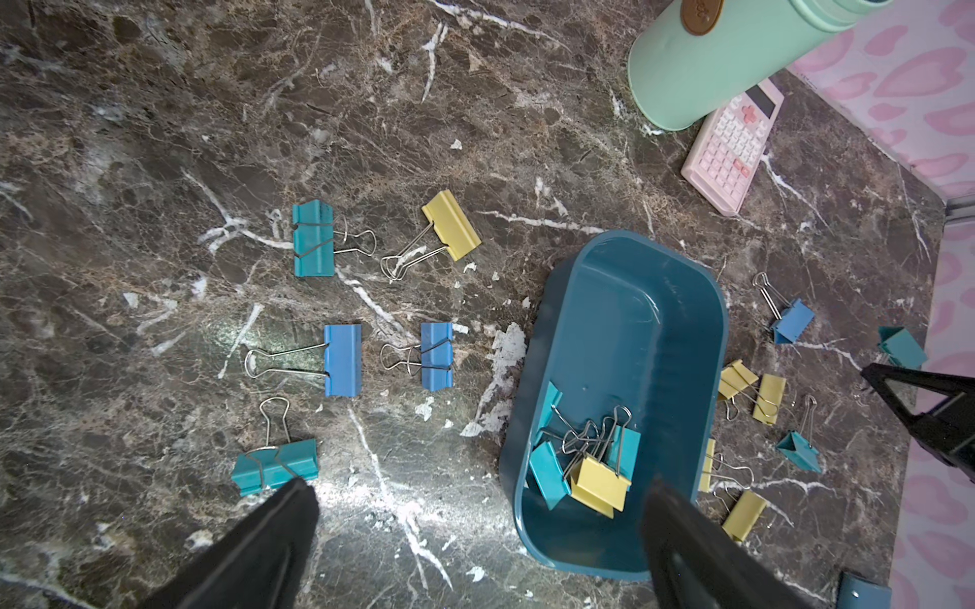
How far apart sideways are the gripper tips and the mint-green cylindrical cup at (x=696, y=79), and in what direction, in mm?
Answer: Right: 202 millimeters
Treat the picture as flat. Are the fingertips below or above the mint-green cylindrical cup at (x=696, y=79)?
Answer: Below
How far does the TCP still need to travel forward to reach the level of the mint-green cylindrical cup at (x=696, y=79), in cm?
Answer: 30.1 centimeters
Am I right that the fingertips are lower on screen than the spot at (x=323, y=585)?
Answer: No
